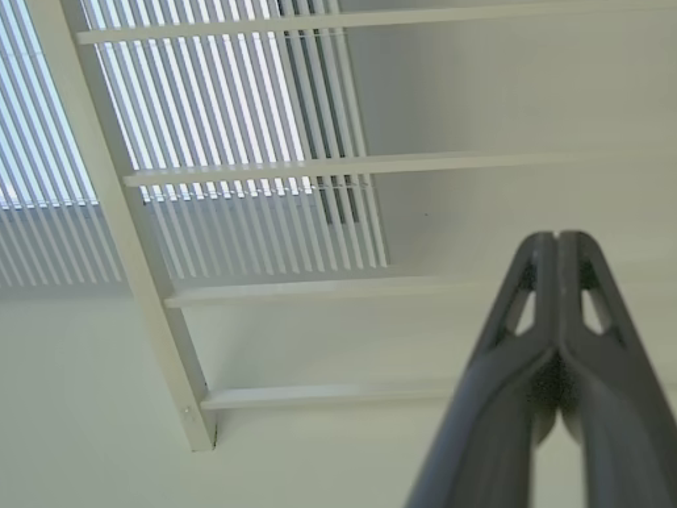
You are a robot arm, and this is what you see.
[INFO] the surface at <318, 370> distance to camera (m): 1.16
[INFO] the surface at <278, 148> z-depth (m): 1.07
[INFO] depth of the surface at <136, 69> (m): 1.06
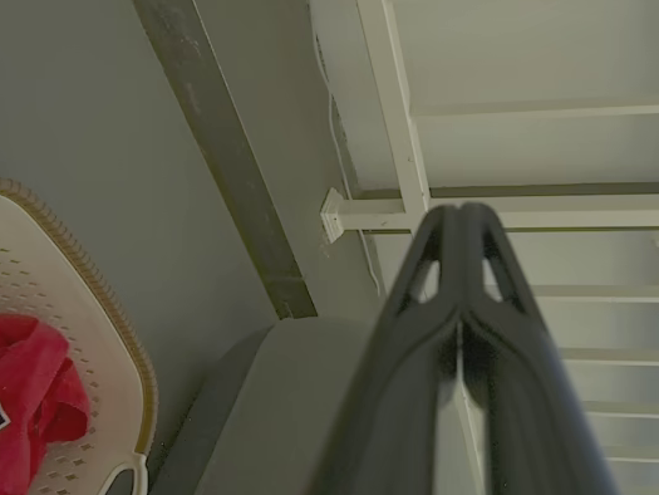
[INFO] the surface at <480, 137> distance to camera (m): 1.14
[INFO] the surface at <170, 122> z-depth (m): 0.78
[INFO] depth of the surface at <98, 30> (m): 0.67
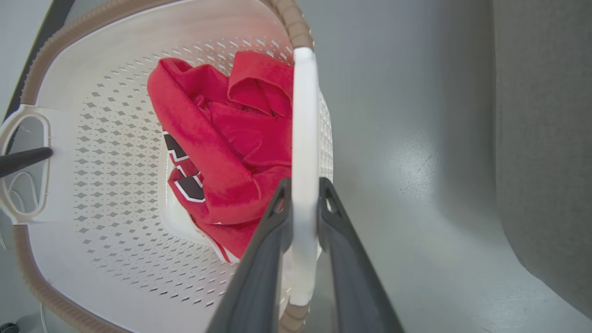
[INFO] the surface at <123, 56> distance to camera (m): 0.20
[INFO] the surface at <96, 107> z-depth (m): 0.23
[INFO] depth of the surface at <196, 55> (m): 0.19
